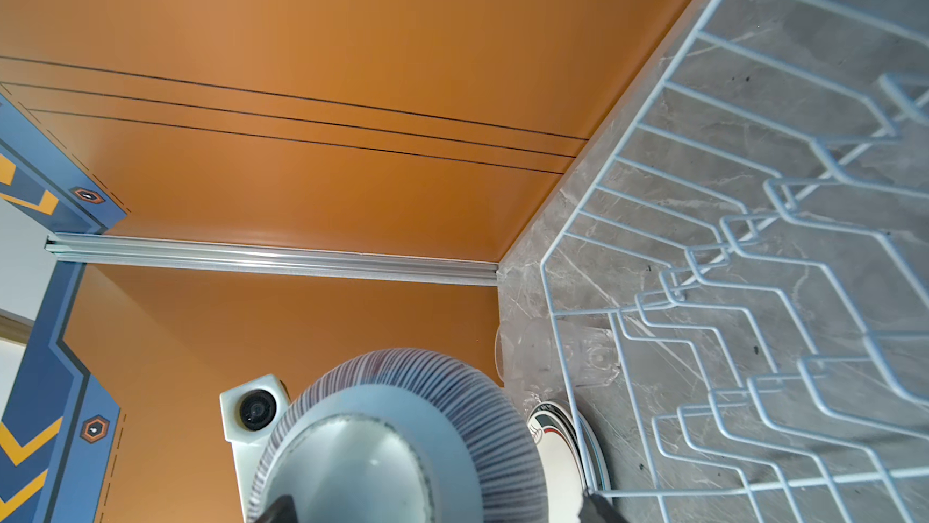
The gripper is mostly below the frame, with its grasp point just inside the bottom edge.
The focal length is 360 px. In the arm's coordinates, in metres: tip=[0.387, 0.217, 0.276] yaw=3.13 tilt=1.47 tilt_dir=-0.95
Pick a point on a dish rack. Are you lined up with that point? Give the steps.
Dish rack: at (760, 237)
Spot straight below the gripper: (441, 513)
Offset right in the picture ~ -0.067 m (measured in the arm's xy plane; from this camera angle, the point appears right of the landing spot)
Offset up in the picture ~ 0.163 m
Picture right, in the arm's axes = (cos(yaw), sin(yaw)) = (cos(3.13), sin(3.13)) = (-1.000, 0.012)
Picture up, in the arm's axes = (-sin(yaw), cos(yaw)) = (-0.012, -1.000)
Move = offset right * picture right + offset up * picture up = -0.067 * (-1.000, 0.012) + 0.163 * (-0.012, -1.000) = (0.065, -0.164) m
Goal = tip + move = (0.387, 0.217) + (0.065, -0.164) = (0.452, 0.053) m
Length of the move = sqrt(0.065**2 + (-0.164)**2) = 0.176 m
Lined up (within 0.02 m)? 0.176 >= 0.02, so no
